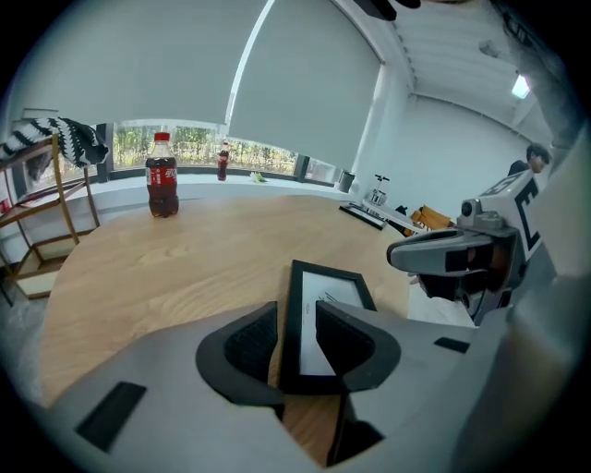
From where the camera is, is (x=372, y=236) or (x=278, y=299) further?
(x=372, y=236)

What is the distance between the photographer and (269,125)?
0.958m

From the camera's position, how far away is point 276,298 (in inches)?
5.93

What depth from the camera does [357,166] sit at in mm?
1980

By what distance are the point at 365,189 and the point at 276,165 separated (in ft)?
5.396

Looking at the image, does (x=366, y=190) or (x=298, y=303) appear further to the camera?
(x=366, y=190)

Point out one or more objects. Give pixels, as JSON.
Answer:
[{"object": "cola bottle", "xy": [163, 187]}]

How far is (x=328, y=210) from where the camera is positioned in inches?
21.45

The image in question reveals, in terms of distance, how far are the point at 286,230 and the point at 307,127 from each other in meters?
1.359

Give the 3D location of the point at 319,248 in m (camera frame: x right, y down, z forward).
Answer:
(0.048, 0.030, 0.271)

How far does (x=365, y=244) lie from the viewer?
1.144 ft

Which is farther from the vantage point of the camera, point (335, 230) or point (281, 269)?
point (335, 230)

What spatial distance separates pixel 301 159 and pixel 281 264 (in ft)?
5.022

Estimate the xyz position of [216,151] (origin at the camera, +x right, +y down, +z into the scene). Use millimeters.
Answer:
(-643, -674, 964)

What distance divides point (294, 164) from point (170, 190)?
59.50 inches

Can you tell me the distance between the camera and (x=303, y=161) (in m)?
1.441

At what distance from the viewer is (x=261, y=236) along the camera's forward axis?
260mm

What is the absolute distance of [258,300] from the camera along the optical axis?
14.2cm
